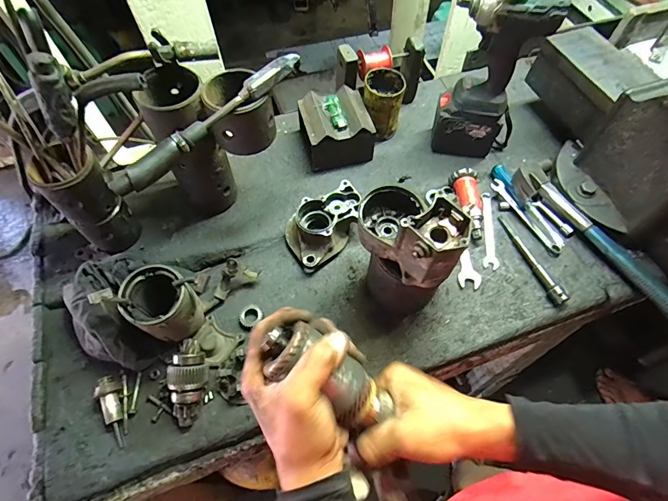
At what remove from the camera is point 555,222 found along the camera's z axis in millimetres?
682

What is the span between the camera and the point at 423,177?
2.442ft

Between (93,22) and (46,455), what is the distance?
2.233 m

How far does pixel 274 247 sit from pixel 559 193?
0.513 m

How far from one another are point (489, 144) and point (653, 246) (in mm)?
324

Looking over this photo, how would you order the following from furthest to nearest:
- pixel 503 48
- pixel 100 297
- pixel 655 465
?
pixel 503 48 → pixel 100 297 → pixel 655 465

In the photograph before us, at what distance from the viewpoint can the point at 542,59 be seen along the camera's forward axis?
0.753m

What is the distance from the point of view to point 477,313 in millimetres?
612

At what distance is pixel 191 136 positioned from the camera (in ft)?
1.543

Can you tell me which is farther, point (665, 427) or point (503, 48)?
point (503, 48)

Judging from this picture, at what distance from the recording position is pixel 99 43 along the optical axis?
209.5cm

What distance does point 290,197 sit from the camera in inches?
28.11

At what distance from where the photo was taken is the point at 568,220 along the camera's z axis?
0.670m

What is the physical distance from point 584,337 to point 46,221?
1683mm

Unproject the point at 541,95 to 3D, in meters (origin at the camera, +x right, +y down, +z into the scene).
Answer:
(0.425, -0.317, 0.782)

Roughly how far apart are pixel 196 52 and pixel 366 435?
0.520m

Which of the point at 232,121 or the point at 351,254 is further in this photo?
the point at 351,254

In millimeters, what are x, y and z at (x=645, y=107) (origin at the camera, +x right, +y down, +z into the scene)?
(457, -209, 555)

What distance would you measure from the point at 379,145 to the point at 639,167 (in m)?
0.441

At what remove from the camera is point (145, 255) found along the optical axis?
0.655 metres

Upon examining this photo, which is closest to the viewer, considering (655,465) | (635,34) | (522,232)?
(655,465)

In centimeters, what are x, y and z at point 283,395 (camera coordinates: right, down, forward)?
(-3.7, 10.6, 28.6)

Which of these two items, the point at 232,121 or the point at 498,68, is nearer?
the point at 232,121
